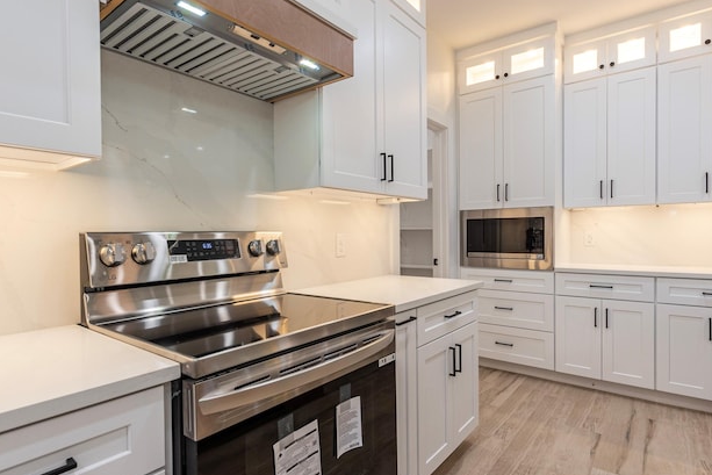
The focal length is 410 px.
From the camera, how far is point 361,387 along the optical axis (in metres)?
1.38

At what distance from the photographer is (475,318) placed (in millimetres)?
2204

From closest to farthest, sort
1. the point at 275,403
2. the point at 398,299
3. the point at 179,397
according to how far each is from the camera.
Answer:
the point at 179,397
the point at 275,403
the point at 398,299

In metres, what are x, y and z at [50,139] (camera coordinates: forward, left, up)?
(0.93, 0.69, 0.22)

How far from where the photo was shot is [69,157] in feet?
3.43

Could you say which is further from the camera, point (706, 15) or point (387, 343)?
point (706, 15)

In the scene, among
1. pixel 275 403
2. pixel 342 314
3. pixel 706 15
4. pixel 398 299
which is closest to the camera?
pixel 275 403

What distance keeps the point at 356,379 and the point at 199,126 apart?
43.4 inches

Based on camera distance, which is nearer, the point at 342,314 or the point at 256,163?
the point at 342,314

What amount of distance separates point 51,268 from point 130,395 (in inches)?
24.8

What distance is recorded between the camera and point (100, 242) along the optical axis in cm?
124

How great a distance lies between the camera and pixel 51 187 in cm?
120

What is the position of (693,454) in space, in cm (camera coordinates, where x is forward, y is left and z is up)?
(217, -175, -113)

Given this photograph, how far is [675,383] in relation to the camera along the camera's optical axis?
2728 millimetres

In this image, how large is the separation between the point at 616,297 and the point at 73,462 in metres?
3.20

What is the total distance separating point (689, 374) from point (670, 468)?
90 centimetres

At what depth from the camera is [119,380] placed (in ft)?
2.58

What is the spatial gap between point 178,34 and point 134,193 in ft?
1.74

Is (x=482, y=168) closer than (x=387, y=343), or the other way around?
(x=387, y=343)

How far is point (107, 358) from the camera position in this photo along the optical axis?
0.92 m

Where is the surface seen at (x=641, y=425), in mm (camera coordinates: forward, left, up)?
(2509, -1714, -1129)

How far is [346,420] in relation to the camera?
1306mm

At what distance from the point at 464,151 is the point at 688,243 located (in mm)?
1793
